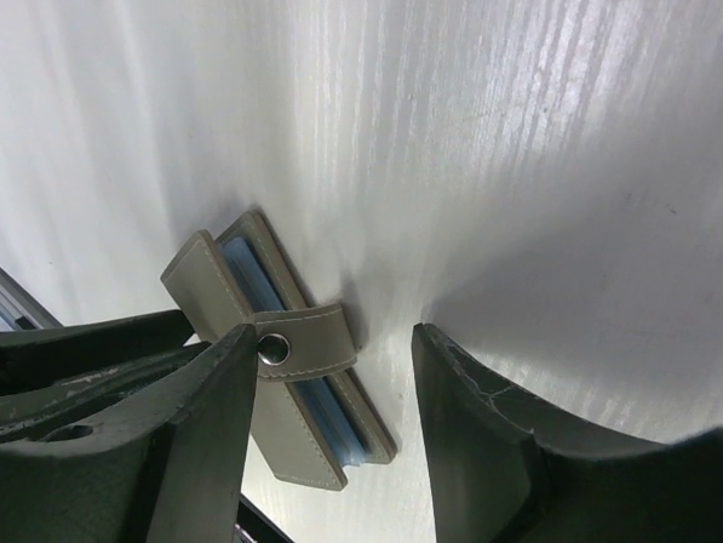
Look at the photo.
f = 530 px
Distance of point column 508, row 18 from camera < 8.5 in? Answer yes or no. yes
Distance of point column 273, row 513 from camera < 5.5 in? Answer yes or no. no
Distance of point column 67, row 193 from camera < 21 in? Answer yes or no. yes
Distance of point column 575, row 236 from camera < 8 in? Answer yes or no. yes
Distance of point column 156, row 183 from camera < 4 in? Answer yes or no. no
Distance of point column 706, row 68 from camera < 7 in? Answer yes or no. yes
